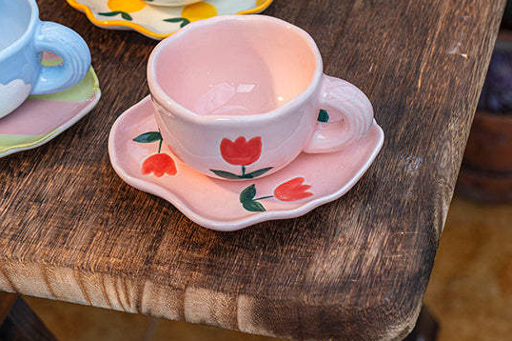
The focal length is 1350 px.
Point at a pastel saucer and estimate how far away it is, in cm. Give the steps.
Location: (233, 195)
Opposite edges: (111, 163), (351, 186)
Apparent size = √((351 − 111)² + (186 − 163)²) = 241 px
Physical size ≈ 13.7 cm
Distance = focal length × physical size ÷ apparent size = 1350 × 13.7 ÷ 241 = 76.7 cm
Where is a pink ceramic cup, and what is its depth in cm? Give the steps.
Location: (250, 97)
Opposite edges: (147, 78), (372, 118)
Apparent size = √((372 − 147)² + (118 − 78)²) = 229 px
Physical size ≈ 13.1 cm
Distance = focal length × physical size ÷ apparent size = 1350 × 13.1 ÷ 229 = 77.2 cm
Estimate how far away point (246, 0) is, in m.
0.889
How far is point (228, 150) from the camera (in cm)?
74.0
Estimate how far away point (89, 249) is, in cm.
76.3
